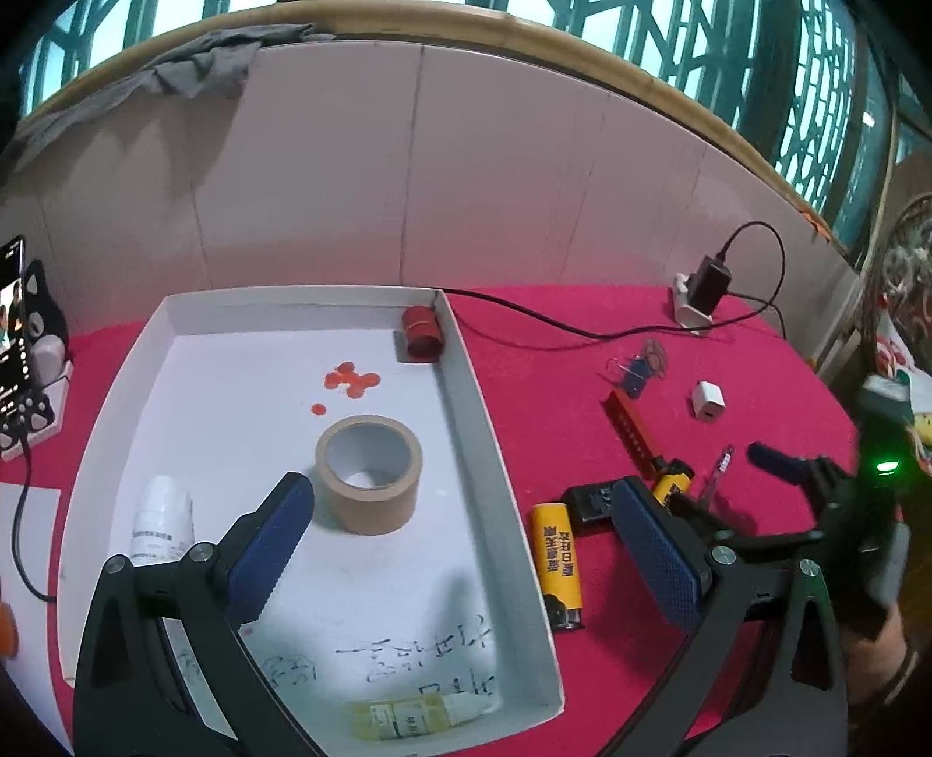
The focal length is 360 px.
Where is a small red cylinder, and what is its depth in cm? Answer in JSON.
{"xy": [419, 321], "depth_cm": 27.8}
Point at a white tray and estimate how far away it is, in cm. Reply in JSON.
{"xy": [431, 605], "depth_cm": 15.7}
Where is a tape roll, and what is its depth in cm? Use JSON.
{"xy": [370, 461], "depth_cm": 19.9}
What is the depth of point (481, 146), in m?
0.276
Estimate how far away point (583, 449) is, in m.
0.247
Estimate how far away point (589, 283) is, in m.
0.435
